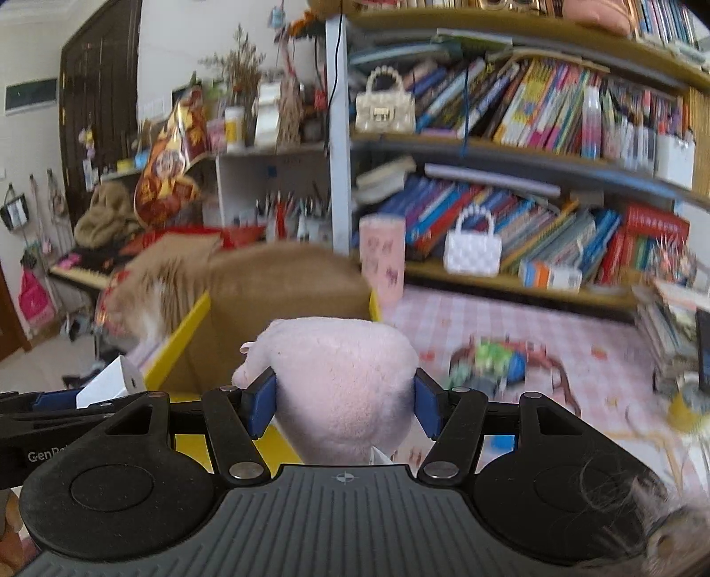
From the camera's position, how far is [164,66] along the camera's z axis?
40.82 inches

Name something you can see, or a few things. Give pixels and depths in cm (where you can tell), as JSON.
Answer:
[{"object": "pale pink plush toy", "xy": [342, 377], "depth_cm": 12.0}, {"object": "colourful toy", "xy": [493, 364], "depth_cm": 41.3}, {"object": "charger", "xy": [111, 384]}, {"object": "pink patterned cup", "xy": [383, 258], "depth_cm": 60.0}, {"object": "pink checked tablecloth", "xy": [479, 329], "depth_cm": 55.5}, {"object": "box", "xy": [284, 293]}]

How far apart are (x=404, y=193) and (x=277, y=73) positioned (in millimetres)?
528

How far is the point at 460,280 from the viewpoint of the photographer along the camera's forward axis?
672 mm

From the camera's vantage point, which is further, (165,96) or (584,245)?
(165,96)

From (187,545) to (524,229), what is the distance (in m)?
0.763

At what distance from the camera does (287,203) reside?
3.190 feet

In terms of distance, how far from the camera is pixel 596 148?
0.476 meters

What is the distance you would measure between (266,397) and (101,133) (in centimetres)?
208.9

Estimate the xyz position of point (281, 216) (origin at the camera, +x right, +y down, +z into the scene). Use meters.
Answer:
(-0.146, -0.184, 0.752)

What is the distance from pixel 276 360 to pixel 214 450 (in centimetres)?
6.9

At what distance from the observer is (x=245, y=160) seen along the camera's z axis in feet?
3.113

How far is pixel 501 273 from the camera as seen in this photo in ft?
2.211

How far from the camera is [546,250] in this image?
2.096ft

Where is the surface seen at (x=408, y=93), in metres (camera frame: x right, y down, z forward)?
(0.130, -0.401, 0.563)

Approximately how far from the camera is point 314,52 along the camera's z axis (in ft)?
2.458

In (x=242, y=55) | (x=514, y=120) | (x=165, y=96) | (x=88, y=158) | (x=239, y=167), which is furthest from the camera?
(x=88, y=158)

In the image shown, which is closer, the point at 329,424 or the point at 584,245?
the point at 329,424
